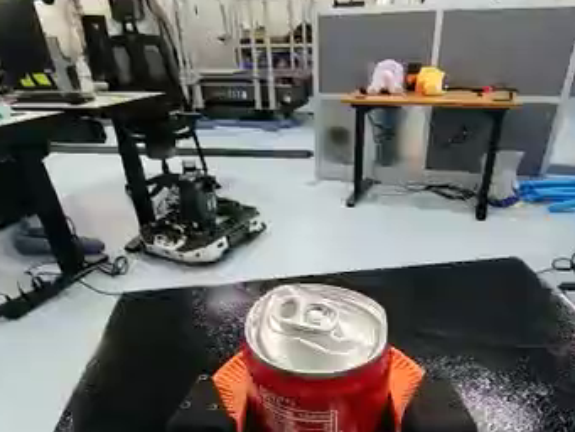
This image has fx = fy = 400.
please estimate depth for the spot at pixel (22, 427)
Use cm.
I'd estimate 125.2 centimetres.
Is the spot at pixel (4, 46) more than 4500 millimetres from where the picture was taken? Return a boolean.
false
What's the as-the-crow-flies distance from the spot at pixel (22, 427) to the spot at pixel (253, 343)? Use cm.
About 153.2 centimetres apart.
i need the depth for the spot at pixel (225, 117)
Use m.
Its depth is about 5.739 metres.
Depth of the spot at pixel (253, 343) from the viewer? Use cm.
That's 13.9 centimetres.
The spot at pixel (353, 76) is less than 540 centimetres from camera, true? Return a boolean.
true
